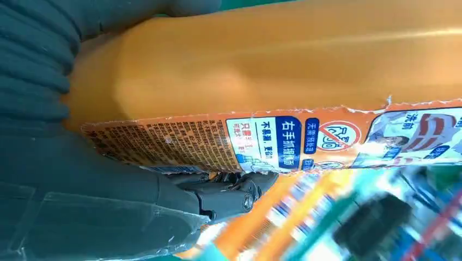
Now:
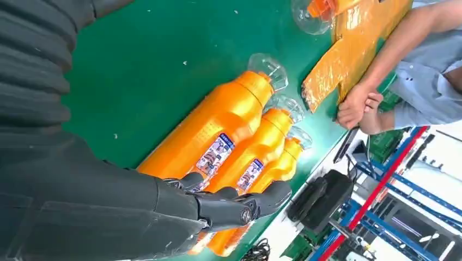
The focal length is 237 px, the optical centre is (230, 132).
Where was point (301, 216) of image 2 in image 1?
[349, 240]
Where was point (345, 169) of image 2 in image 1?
[402, 193]
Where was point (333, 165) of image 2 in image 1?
[389, 187]
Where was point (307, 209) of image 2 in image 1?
[356, 233]
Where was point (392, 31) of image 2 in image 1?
out of view
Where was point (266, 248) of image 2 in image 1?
out of view
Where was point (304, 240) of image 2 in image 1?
out of view
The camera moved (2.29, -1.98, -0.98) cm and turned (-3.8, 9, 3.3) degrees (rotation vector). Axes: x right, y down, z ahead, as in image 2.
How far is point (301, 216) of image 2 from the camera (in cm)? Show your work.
Same point in image 1: (349, 240)
Lens distortion: small
Corrected for the turn = (349, 240) rotated by (3.8, -9, -3.3) degrees = (308, 210)
Parallax in x = 308 - 301 = 7 px, too small to triangulate
Depth ≈ 78.1 cm
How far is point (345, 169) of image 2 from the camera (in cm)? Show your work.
Same point in image 1: (402, 193)
Lens distortion: small
Corrected for the turn = (402, 193) rotated by (3.8, -9, -3.3) degrees = (351, 164)
Parallax in x = 351 - 345 = 6 px, too small to triangulate
Depth ≈ 110.4 cm
